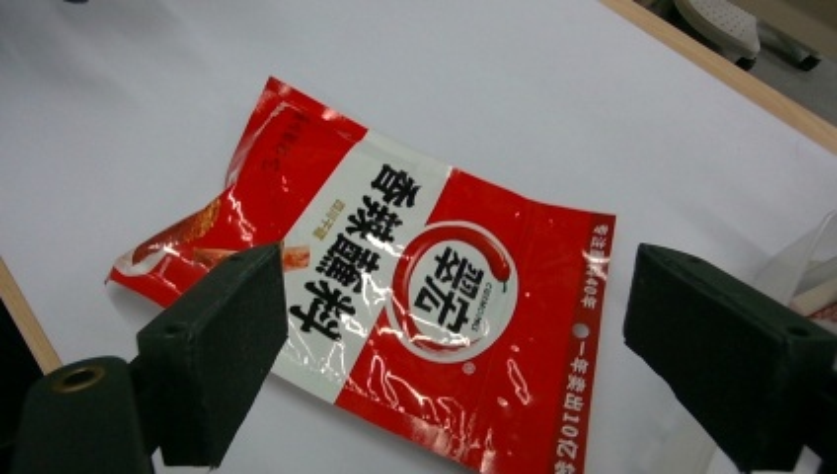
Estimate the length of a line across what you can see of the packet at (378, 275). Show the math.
Real size ≈ 19.4 cm
Edge pixels: (208, 206), (595, 364)
Apparent size = √((595 − 208)² + (364 − 206)²) = 418 px
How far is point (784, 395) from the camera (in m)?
0.061
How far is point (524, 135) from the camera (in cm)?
29.9
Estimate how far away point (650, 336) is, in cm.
8.7
